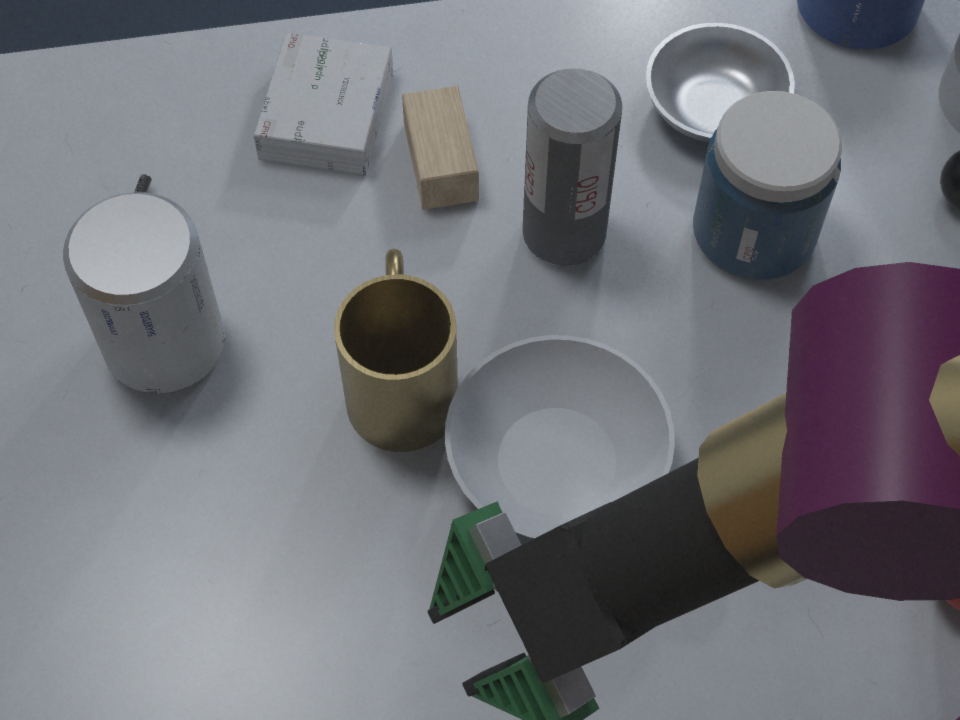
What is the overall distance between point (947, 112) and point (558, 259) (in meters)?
0.287

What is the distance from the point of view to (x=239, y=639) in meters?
0.850

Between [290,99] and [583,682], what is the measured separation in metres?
0.478

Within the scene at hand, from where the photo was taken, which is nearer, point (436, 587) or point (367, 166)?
point (436, 587)

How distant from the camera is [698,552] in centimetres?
59.5

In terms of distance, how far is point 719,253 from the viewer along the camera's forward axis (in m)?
0.951

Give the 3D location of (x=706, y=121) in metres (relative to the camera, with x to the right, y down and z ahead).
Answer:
(0.149, -0.157, 1.020)

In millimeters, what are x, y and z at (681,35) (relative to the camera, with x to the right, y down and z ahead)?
(134, -215, 1027)

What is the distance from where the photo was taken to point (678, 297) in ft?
3.144

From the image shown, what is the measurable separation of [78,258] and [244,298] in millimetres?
138

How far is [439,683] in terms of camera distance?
2.750 feet

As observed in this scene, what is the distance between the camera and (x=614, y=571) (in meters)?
0.618

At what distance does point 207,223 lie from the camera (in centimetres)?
98.5

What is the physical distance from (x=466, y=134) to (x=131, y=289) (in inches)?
10.00

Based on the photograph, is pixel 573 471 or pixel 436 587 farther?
pixel 573 471

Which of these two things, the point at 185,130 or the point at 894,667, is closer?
the point at 894,667

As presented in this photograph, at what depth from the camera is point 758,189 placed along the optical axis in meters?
0.885

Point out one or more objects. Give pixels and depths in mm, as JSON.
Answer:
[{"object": "can", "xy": [145, 291], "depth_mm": 831}, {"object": "block", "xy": [440, 147], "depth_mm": 973}]
